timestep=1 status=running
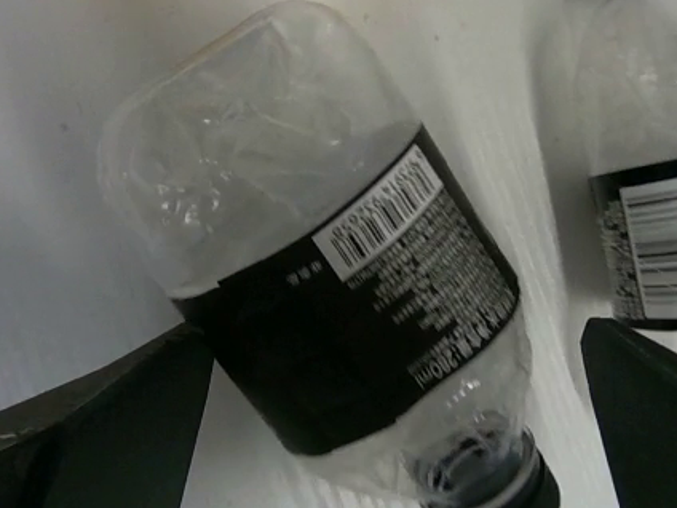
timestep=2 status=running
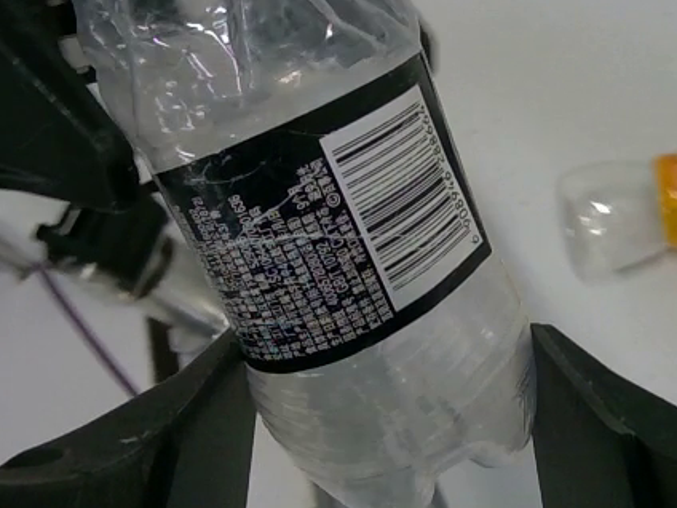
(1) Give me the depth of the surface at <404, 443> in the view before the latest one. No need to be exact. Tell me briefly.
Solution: 13 cm from the camera.
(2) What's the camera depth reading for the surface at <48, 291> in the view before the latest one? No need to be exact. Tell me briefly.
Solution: 16 cm from the camera.
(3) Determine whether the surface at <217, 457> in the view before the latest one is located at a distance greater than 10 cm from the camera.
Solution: Yes
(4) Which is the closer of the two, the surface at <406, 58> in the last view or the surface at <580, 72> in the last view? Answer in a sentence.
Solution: That would be the surface at <406, 58> in the last view.
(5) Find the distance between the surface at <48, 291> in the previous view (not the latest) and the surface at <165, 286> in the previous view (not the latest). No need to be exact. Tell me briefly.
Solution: roughly 5 cm
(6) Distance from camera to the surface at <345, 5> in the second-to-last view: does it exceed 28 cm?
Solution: No
